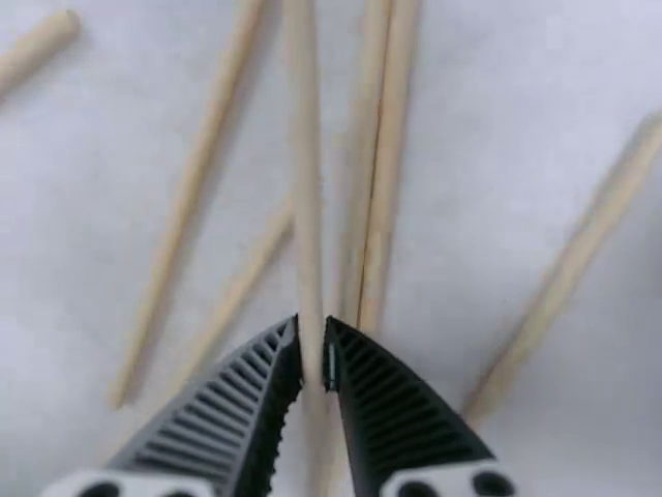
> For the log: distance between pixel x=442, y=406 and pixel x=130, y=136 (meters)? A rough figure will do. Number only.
0.10
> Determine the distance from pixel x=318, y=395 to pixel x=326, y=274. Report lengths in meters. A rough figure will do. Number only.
0.03
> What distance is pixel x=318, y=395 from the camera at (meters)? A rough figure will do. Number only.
0.13
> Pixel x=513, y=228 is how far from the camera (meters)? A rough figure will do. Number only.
0.12
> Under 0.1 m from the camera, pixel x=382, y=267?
No
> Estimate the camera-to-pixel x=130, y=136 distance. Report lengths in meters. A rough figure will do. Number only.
0.12
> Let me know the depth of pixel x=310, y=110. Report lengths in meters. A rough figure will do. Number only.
0.11
